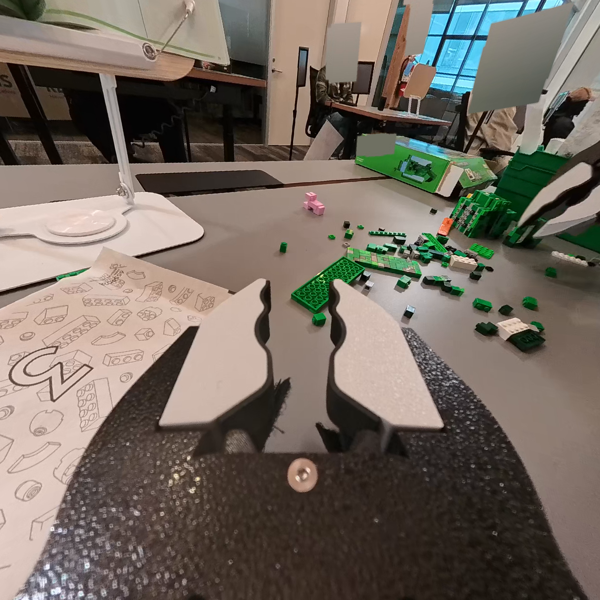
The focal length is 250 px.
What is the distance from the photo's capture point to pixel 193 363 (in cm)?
7.8

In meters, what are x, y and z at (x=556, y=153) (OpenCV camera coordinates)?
(0.482, -0.276, 0.474)

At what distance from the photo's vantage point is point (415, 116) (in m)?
2.534

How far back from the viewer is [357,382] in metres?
0.073

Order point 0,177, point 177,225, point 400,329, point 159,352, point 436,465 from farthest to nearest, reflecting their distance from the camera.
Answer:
point 0,177
point 177,225
point 159,352
point 400,329
point 436,465

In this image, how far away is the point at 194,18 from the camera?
0.275 m

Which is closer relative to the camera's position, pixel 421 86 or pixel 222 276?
pixel 222 276

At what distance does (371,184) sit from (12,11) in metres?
0.593

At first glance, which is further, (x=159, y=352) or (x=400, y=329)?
(x=159, y=352)

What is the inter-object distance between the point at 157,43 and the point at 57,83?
135.9 cm

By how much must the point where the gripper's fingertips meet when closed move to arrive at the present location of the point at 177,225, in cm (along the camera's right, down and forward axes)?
(-15.9, -8.8, 18.3)

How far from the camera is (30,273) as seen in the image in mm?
225

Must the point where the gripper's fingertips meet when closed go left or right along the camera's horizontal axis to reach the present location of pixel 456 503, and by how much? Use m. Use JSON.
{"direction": "right", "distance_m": 0.028}

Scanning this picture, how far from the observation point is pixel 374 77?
14.305ft

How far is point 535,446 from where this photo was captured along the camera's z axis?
6.94 inches

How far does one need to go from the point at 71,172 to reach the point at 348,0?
500.7cm

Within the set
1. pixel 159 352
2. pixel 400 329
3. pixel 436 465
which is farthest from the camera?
pixel 159 352

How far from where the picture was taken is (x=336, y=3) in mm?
3338

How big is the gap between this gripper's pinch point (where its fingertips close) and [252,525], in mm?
112

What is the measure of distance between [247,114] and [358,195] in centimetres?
410.2

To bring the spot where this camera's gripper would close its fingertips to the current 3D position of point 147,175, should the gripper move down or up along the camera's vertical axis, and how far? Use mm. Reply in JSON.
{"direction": "up", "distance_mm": 215}

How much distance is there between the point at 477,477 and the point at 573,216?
0.411 m

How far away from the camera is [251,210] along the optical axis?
15.90 inches

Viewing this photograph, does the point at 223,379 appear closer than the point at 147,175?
Yes

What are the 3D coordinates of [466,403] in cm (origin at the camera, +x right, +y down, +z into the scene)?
(4.5, 2.8, 6.8)

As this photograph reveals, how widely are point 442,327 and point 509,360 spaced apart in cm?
6.2

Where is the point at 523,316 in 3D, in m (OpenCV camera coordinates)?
(0.260, 0.019, 0.292)
